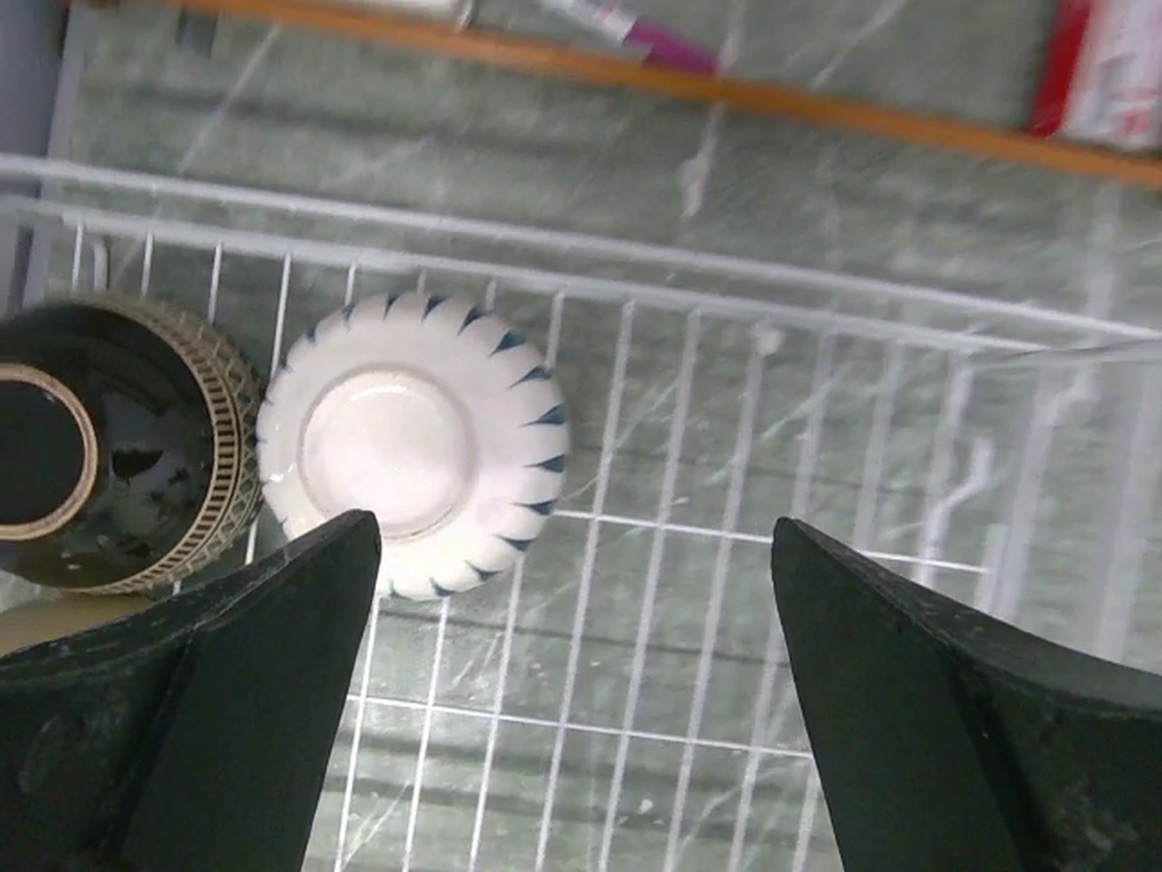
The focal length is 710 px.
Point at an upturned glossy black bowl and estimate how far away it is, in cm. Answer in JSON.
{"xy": [100, 455], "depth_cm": 21.3}
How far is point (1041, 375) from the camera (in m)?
0.32
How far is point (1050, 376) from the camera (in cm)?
32.4
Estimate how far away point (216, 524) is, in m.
0.25
